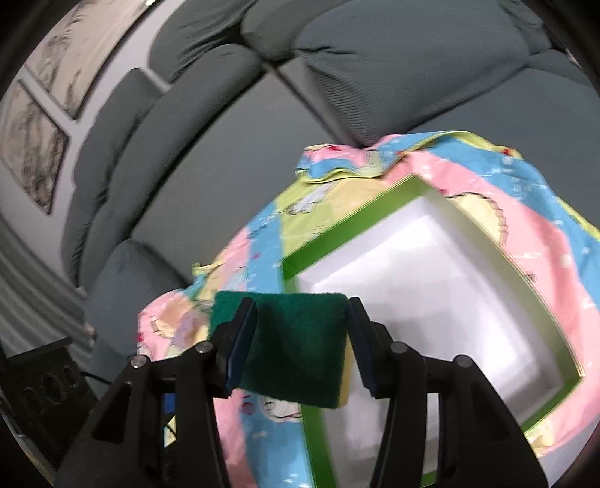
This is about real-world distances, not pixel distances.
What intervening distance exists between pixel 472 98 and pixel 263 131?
0.56 m

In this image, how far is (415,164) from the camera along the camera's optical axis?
333 millimetres

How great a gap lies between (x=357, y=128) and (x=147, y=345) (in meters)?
0.87

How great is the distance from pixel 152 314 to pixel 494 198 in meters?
0.85

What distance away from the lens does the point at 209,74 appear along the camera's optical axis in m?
0.46

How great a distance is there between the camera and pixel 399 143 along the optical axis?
0.36 metres

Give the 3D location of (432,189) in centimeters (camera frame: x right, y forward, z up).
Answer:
(14.5, 22.1, 6.2)

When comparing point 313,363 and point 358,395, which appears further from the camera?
point 358,395

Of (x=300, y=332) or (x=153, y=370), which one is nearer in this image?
(x=153, y=370)

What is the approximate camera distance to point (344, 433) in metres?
0.17

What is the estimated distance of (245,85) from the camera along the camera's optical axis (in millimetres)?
515

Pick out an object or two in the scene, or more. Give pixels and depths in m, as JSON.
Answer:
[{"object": "grey sofa", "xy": [240, 188], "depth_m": 0.658}, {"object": "green-rimmed white box", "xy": [338, 233], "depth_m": 0.295}]

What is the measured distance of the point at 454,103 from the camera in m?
0.36

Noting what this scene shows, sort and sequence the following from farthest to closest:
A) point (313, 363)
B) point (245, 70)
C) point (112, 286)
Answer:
point (112, 286) → point (245, 70) → point (313, 363)

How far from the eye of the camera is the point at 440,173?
0.29 meters

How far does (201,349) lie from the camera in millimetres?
74

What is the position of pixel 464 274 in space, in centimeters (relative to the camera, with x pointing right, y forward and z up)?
(17.3, 19.9, -3.2)

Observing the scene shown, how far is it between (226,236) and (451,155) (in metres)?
0.67
